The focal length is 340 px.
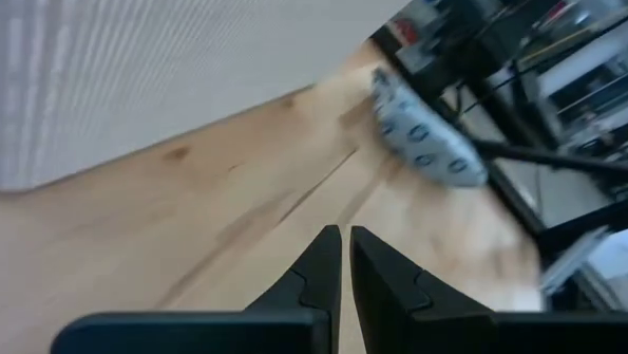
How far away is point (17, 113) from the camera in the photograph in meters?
0.130

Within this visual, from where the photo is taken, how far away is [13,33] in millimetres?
101

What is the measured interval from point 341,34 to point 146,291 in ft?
0.917

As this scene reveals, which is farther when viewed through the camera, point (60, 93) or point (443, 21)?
point (443, 21)

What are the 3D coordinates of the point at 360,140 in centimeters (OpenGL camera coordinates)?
(6.1, 4.9, -45.2)

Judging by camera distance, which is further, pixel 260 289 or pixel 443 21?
pixel 443 21

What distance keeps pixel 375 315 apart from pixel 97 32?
0.129 metres

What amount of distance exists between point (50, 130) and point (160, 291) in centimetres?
10.6

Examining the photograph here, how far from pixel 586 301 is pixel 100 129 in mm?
816

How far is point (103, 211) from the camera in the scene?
204mm

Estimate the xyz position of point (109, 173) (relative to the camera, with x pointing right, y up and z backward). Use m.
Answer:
(-0.131, 0.002, -0.217)

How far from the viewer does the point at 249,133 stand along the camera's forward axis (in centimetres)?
32.1

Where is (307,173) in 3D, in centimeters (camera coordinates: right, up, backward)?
(-0.6, 0.3, -34.6)

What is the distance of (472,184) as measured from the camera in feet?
1.574

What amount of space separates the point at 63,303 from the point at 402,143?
0.378 meters

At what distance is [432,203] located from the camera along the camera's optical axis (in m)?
0.493

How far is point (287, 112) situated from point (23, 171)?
0.249 metres

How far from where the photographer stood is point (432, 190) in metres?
0.514

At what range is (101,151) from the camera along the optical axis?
0.205 meters

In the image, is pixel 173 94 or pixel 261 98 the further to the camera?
pixel 261 98

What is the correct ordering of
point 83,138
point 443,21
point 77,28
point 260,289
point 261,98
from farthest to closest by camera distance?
point 443,21 > point 261,98 > point 260,289 > point 83,138 > point 77,28

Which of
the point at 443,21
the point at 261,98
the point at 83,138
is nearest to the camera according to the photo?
the point at 83,138

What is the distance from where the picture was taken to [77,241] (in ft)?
0.618
